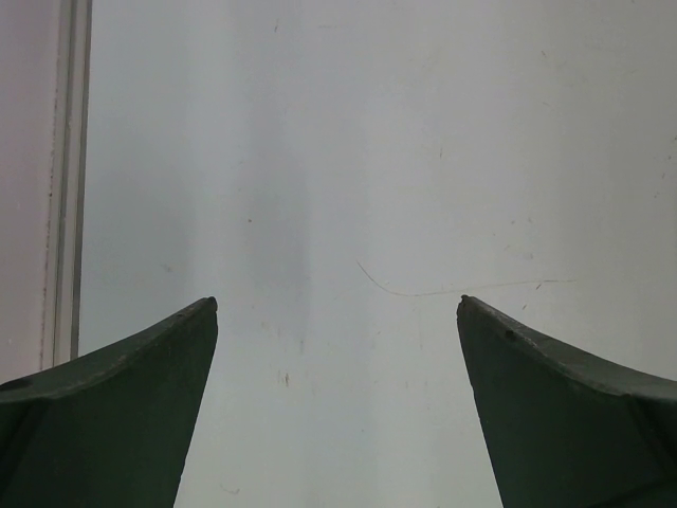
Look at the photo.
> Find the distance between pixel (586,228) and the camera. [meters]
About 0.313 meters
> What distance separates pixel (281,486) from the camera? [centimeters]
About 31.1 centimeters
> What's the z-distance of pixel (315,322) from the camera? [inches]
About 12.6 inches
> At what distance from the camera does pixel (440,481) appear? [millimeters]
About 304 millimeters
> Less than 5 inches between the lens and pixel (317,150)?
Nope
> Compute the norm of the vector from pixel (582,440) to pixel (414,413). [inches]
About 9.9 inches
